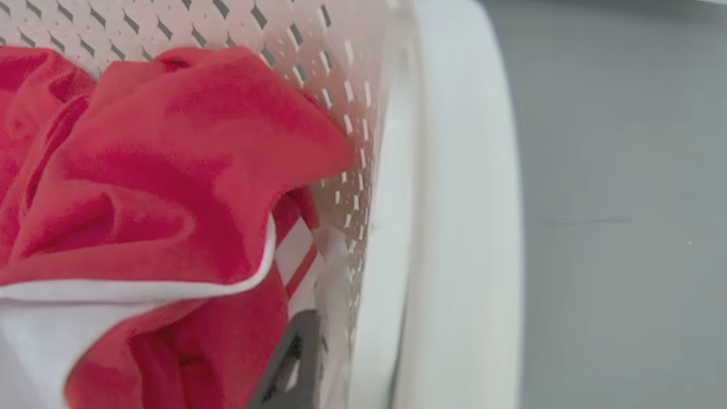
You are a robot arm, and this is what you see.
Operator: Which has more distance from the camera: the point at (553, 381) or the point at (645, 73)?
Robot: The point at (645, 73).
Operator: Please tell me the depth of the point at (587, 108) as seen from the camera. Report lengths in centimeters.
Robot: About 24 centimetres.
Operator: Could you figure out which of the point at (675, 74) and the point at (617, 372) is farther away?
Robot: The point at (675, 74).
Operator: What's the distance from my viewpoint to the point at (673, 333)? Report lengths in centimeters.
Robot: About 22 centimetres.
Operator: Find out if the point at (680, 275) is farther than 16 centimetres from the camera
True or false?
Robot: True.
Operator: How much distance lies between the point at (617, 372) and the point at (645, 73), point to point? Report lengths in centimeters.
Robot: About 14 centimetres.
